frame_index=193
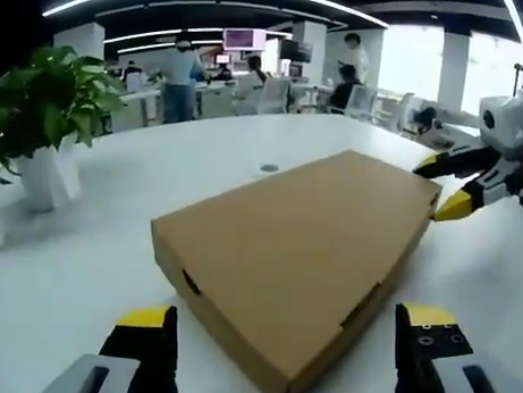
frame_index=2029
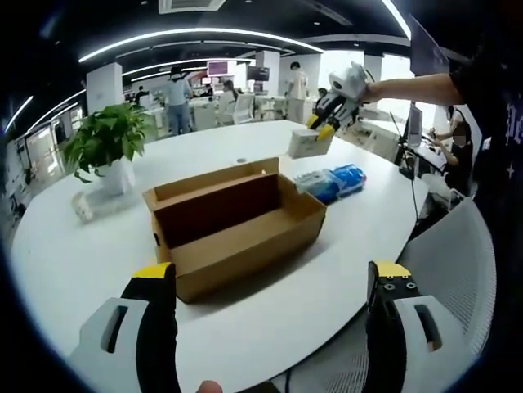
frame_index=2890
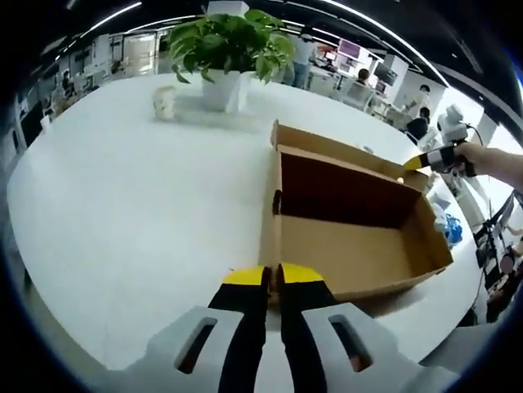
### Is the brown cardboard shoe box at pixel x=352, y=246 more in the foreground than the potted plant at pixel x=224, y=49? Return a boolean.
true

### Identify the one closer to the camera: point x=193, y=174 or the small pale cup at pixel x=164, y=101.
point x=193, y=174

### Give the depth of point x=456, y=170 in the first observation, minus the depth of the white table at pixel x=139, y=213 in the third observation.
1.6 inches

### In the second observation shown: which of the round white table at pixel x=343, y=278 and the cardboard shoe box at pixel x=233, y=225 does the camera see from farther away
the cardboard shoe box

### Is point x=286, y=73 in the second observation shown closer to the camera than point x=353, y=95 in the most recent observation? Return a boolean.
false

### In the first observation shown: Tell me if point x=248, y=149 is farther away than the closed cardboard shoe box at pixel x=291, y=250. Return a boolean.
true

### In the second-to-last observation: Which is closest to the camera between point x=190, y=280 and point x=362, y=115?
point x=190, y=280

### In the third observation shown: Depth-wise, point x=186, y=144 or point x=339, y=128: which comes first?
point x=186, y=144

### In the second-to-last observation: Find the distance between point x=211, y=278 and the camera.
8.4 inches

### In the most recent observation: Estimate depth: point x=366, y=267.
8.3 inches

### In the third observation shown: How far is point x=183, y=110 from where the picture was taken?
17.0 inches

